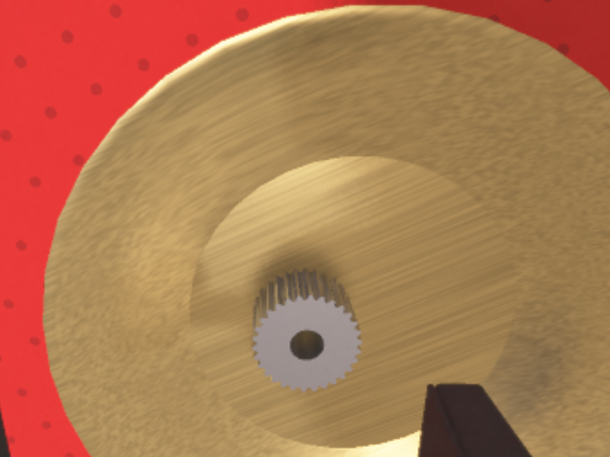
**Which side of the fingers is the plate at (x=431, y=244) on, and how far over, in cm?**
6.3 cm to the right

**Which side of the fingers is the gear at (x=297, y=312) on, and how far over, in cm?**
1.8 cm to the right

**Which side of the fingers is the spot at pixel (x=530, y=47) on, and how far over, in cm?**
7.7 cm to the right

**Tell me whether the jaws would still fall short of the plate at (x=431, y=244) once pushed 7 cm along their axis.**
yes

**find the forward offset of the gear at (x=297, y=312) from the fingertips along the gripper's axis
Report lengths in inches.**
~2.9 in

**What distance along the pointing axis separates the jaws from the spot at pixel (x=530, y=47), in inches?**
~3.1 in

